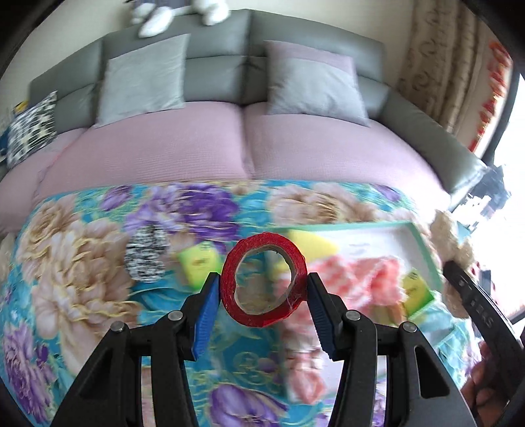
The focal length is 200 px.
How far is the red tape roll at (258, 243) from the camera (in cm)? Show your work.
Physical size ~ 5.7 cm
Edge pixels: (261, 327), (265, 232)
Apparent size = sqrt((265 - 261)**2 + (327 - 232)**2) = 95 px
Depth = focal length * physical size / apparent size = 200 * 5.7 / 95 = 12.0 cm
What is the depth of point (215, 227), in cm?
30.7
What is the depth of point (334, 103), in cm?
60.9
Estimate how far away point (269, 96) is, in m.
0.620
